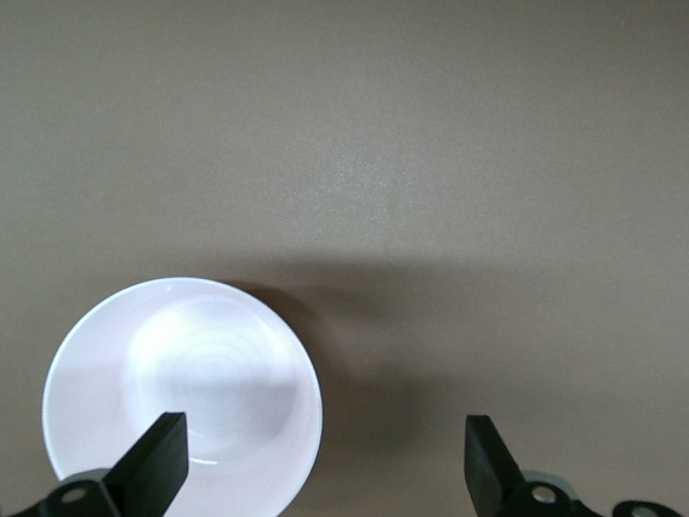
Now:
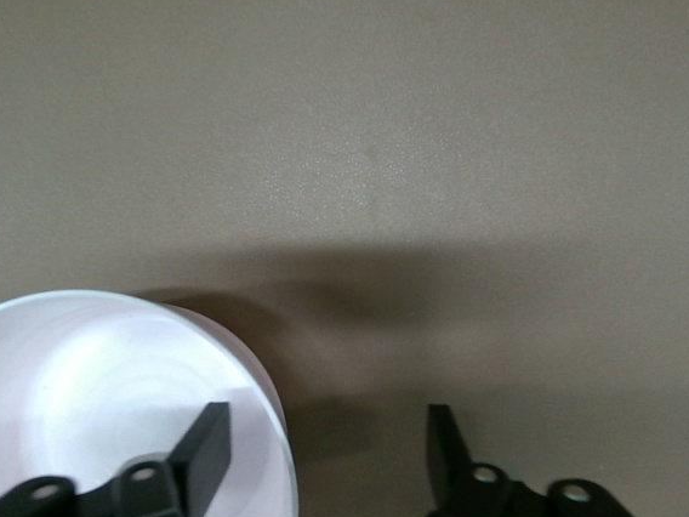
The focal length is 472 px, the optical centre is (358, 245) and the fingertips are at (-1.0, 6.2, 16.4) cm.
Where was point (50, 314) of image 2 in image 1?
[161, 291]
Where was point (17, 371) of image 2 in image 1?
[126, 328]
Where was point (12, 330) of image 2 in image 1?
[132, 301]
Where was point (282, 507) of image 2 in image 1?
[309, 443]
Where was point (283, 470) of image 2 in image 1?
[306, 417]
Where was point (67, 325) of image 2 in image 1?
[168, 299]
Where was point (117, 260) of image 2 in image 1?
[205, 258]
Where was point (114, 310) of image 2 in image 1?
[204, 291]
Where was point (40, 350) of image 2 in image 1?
[144, 314]
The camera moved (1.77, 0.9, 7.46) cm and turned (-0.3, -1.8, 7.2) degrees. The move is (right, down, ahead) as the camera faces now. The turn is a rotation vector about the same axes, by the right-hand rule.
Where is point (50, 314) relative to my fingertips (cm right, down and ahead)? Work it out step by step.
Same point in image 1: (161, 291)
Lens distortion: small
Corrected for the turn = (161, 291) rotated by (0.3, 1.8, -7.2) degrees = (185, 311)
Parallax in x = 185 - 50 = 135 px
Pixels from centre = 185 - 358 = -173 px
Depth = (focal length × move right - pixels from centre × move ahead) / parallax = (472 × 1.77 - (-173) × 7.46) / 135 = (835.44 - (-1290.58)) / 135 = 2126.02 / 135 = 15.7 cm
Right of the camera ≈ -10.4 cm
Down from the camera ≈ 2.3 cm
Offset = (right, down, depth) - fingertips = (-10.4, 2.3, 15.7) - (-1.0, 6.2, 16.4) = (-9.4, -3.9, -0.7) cm
If I closed now, would that point be between the fingertips? no
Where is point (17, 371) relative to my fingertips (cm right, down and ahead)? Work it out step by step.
Same point in image 1: (126, 328)
Lens distortion: small
Corrected for the turn = (126, 328) rotated by (0.3, 1.8, -7.2) degrees = (156, 351)
Parallax in x = 156 - 17 = 139 px
Pixels from centre = 156 - 358 = -202 px
Depth = (focal length × move right - pixels from centre × move ahead) / parallax = (472 × 1.77 - (-202) × 7.46) / 139 = (835.44 - (-1506.92)) / 139 = 2342.36 / 139 = 16.9 cm
Right of the camera ≈ -12.4 cm
Down from the camera ≈ 4.6 cm
Offset = (right, down, depth) - fingertips = (-12.4, 4.6, 16.9) - (-1.0, 6.2, 16.4) = (-11.4, -1.6, 0.5) cm
If I closed now, would that point be between the fingertips? no
